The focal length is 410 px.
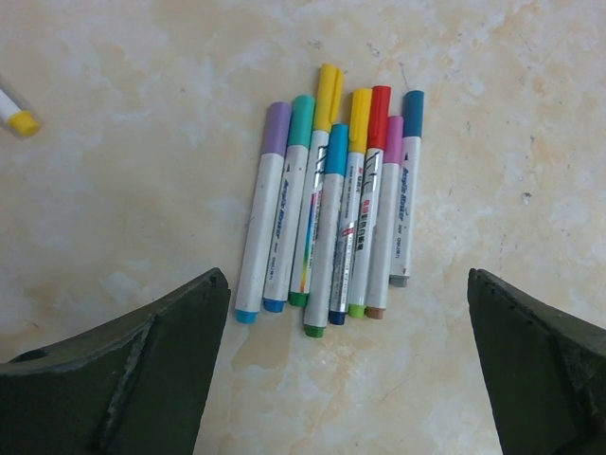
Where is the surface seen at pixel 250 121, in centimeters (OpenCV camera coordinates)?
(-2.9, -6.0, 23.6)

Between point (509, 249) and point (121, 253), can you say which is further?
point (509, 249)

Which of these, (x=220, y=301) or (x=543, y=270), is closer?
(x=220, y=301)

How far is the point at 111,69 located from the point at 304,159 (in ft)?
0.36

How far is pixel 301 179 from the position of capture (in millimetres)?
234

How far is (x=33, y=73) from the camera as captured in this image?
216 mm

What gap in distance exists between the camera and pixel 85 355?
79mm

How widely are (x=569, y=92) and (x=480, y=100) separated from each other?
3.25 inches

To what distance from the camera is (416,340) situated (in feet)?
0.81

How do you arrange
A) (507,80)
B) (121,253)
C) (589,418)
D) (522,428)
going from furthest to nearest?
1. (507,80)
2. (121,253)
3. (522,428)
4. (589,418)

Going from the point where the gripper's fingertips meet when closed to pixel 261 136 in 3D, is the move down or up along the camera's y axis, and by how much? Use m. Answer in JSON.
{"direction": "up", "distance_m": 0.072}

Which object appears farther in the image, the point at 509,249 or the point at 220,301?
the point at 509,249

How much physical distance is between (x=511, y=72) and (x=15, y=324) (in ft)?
1.09

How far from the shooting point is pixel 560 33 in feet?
0.95

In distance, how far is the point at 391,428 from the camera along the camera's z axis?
241 millimetres

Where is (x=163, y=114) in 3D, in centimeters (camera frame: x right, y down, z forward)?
(-7.4, -6.1, 22.7)

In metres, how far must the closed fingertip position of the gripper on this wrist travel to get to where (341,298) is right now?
0.09

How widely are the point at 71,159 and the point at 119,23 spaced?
77 millimetres

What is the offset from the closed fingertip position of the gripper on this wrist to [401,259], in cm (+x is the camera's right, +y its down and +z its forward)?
(4.2, 0.0, 9.2)

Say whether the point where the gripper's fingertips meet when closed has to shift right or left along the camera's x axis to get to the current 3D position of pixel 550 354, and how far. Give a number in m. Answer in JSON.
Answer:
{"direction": "right", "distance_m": 0.037}

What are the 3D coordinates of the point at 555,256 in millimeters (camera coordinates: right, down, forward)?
(181, 21, 275)

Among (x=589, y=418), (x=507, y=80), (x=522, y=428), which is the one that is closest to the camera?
(x=589, y=418)

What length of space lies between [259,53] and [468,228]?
6.68 inches

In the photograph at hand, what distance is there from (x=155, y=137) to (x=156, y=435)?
0.17 metres

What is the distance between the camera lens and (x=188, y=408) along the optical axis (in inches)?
4.61

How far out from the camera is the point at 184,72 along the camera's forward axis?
0.23 metres

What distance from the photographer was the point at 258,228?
0.749 feet
